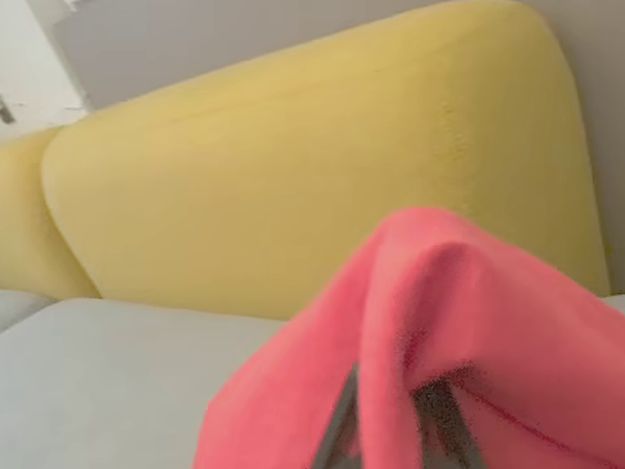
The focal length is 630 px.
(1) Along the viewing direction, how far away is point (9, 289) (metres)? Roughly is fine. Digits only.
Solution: 1.90
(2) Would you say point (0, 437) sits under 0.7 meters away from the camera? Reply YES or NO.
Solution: NO.
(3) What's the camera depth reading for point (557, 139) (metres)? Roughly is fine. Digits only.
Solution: 0.79
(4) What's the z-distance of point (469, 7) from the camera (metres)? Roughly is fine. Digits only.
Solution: 0.77
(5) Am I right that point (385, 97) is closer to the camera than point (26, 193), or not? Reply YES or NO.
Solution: YES.
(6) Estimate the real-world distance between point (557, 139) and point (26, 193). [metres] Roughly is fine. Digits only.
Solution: 1.22
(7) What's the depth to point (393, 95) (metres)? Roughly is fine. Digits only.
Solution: 0.71
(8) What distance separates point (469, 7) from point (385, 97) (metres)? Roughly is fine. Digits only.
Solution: 0.16
